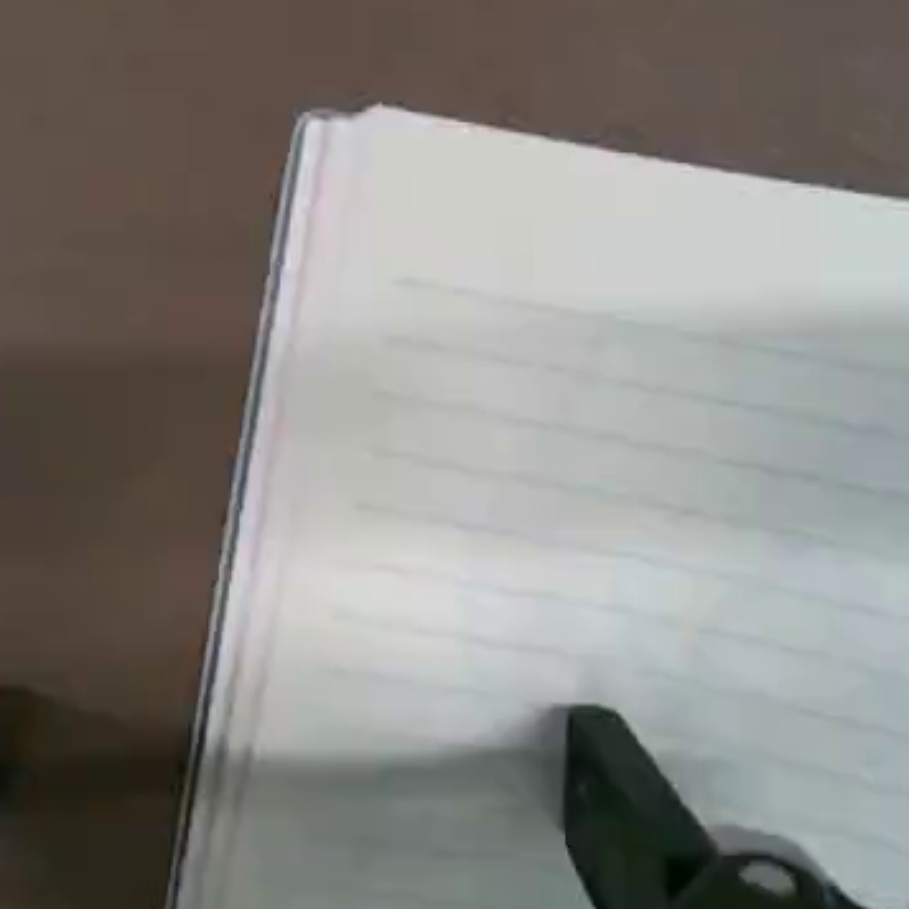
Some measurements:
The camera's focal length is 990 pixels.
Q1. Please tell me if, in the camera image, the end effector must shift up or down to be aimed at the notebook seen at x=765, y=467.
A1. up

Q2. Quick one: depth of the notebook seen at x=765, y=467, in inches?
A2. about 5.3 inches

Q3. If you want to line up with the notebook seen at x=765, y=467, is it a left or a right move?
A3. right

